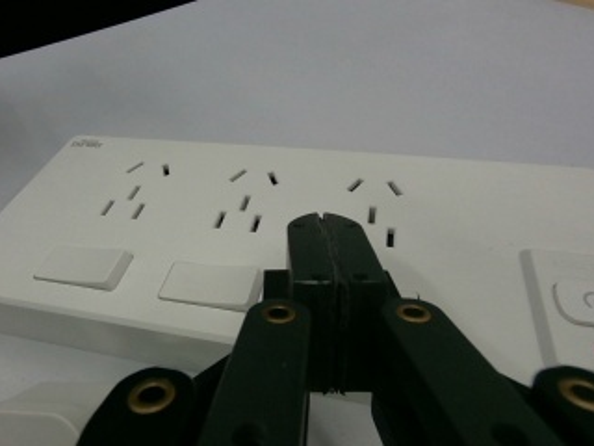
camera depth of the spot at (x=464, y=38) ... 275 mm
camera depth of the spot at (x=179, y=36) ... 312 mm
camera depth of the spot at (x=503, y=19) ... 291 mm
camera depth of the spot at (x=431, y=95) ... 227 mm
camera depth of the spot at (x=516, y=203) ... 132 mm
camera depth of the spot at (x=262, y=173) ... 151 mm
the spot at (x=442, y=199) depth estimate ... 136 mm
